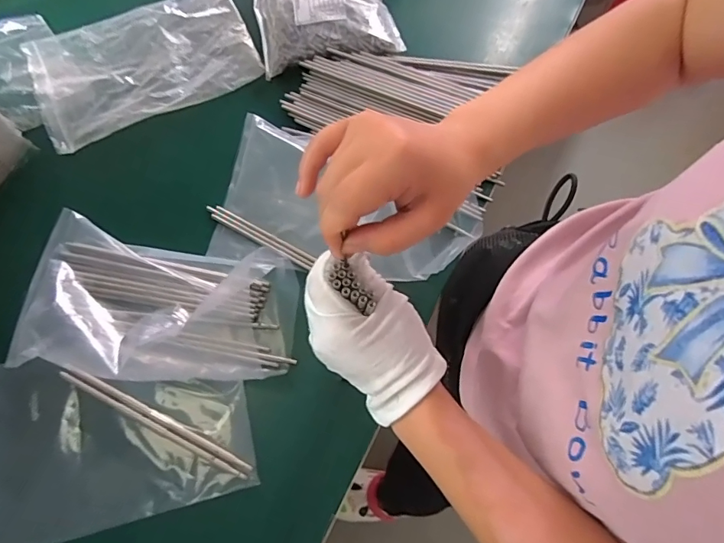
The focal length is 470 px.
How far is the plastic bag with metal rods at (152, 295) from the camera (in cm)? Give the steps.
Edge pixels: (27, 289), (293, 324)
Real span ≈ 30.8 cm
Span in the image = √((293 − 27)² + (324 − 289)²) = 268 px
Distance from the camera = focal length × real span ÷ span in the image = 470 × 30.8 ÷ 268 = 54.0 cm
